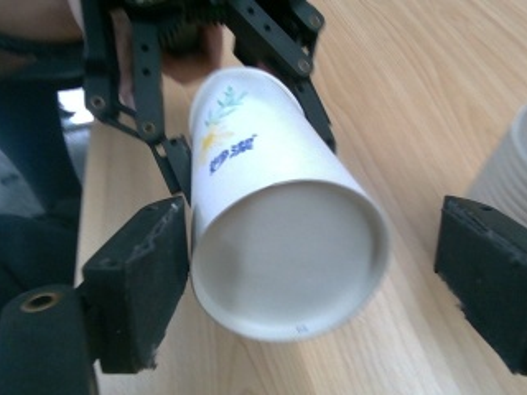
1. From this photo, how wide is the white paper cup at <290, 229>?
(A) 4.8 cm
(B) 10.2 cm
A
